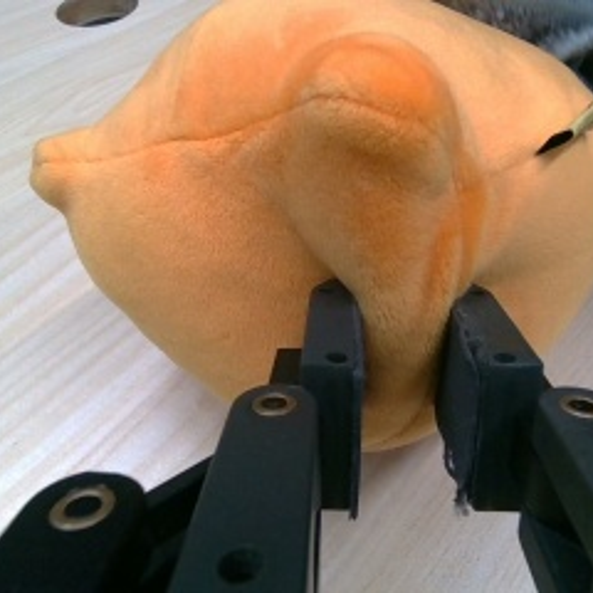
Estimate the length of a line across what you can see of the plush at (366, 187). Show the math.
Real span ≈ 10.3 cm
Endpoints: (162, 347), (540, 53)
Apparent span = √((540 − 162)² + (347 − 53)²) = 479 px
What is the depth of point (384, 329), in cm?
9.3
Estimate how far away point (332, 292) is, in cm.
9.6
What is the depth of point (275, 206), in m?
0.093
